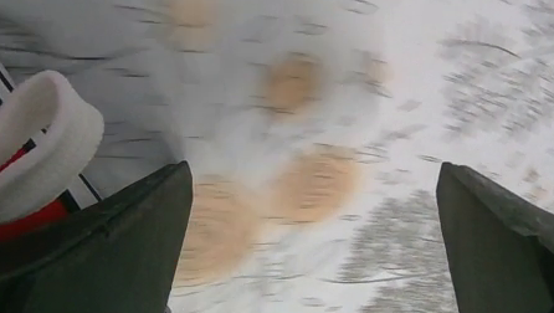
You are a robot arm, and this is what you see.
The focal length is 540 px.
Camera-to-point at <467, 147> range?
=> 7.9 inches or so.
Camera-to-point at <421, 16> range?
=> 6.4 inches or so.
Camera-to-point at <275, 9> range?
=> 5.7 inches or so.
